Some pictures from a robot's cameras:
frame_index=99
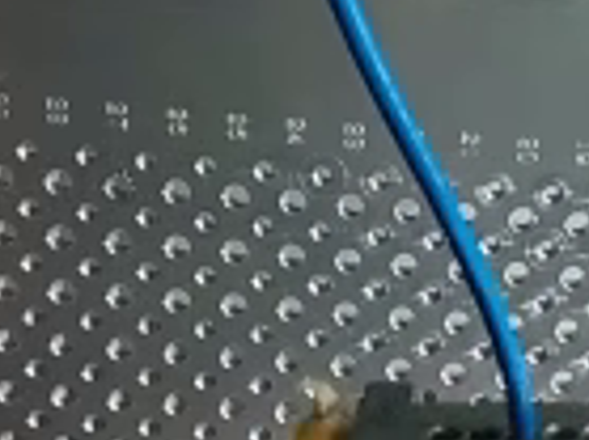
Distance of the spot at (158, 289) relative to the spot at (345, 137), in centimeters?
About 9 centimetres
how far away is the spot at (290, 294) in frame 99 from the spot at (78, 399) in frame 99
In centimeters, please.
About 9 centimetres
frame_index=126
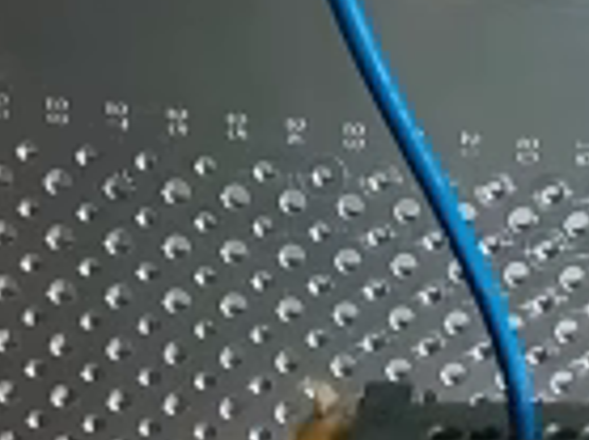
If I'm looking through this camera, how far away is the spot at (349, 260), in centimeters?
About 46 centimetres
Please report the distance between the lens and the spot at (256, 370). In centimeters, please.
About 47 centimetres
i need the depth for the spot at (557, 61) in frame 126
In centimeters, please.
About 42 centimetres
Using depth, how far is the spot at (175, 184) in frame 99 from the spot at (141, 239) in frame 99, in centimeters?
About 2 centimetres
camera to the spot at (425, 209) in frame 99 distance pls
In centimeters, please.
About 44 centimetres
